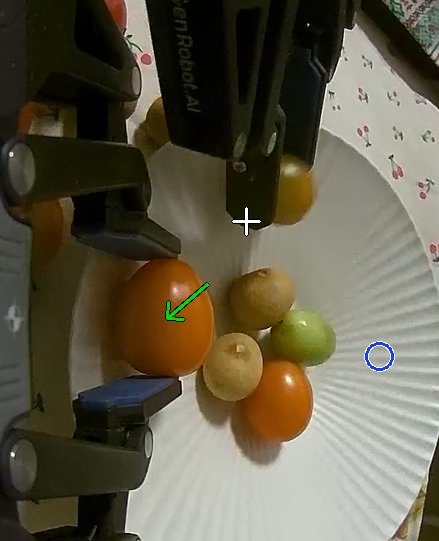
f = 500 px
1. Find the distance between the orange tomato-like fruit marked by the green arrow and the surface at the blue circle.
about 16.5 cm
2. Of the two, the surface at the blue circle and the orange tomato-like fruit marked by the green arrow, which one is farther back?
the surface at the blue circle
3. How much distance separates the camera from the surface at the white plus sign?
about 18.4 cm
